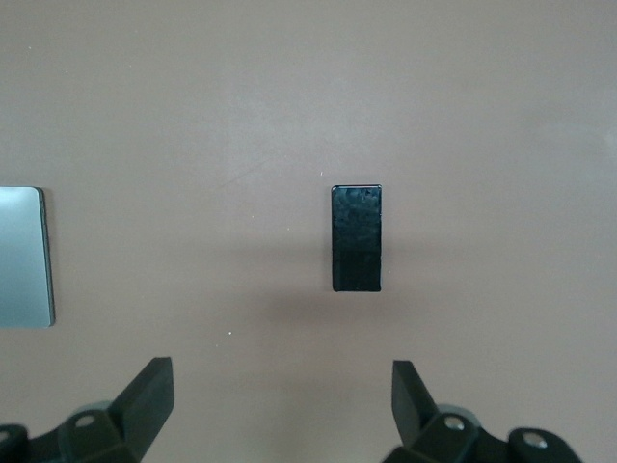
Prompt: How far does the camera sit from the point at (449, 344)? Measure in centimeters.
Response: 57.2

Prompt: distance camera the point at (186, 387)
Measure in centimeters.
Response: 58.3

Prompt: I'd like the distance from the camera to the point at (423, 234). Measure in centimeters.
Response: 55.2

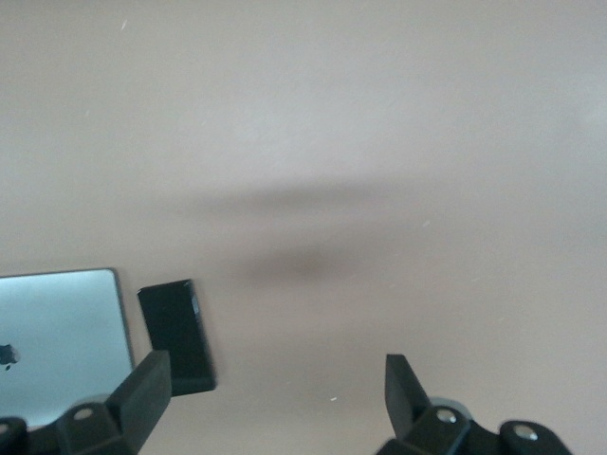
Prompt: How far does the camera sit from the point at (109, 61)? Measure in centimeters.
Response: 43.2

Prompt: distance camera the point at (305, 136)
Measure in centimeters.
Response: 45.4

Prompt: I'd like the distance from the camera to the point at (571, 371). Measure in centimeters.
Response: 52.1

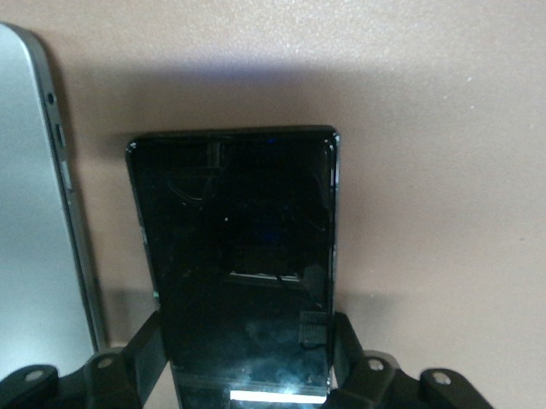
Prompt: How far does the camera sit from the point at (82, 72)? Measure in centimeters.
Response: 11.2

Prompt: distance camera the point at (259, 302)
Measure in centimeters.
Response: 12.8

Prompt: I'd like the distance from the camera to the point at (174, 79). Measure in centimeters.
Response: 11.2

